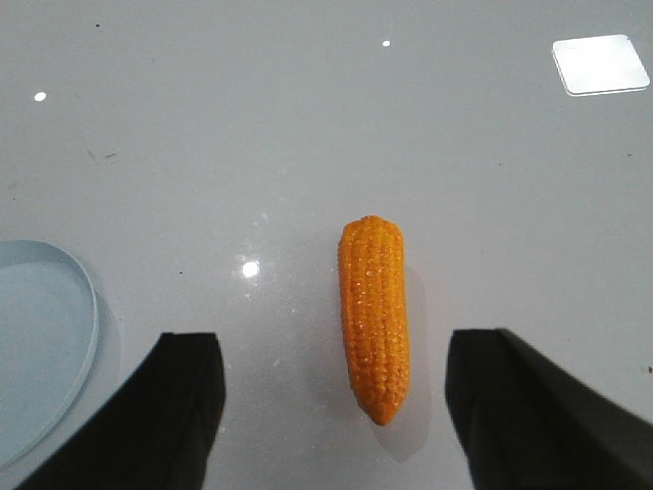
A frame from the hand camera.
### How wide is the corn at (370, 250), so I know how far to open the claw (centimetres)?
About 4 centimetres, judging by the image.

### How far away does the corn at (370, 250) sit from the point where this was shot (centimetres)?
33 centimetres from the camera.

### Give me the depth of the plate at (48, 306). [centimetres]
Looks like 39 centimetres.

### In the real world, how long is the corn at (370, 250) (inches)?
Maybe 5 inches.

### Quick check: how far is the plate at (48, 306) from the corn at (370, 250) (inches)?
I'd say 10 inches.

